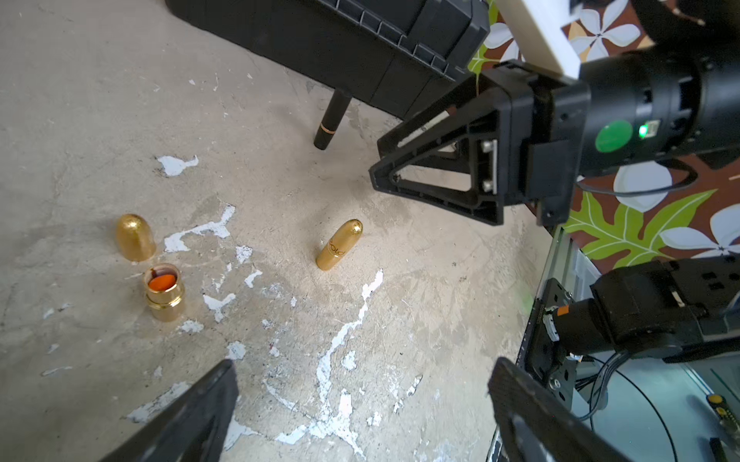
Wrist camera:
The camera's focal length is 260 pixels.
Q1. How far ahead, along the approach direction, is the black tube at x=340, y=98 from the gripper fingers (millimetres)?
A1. 251 millimetres

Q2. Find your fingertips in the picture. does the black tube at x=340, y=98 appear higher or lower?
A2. higher

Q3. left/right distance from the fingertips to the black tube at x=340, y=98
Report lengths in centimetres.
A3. 3 centimetres left

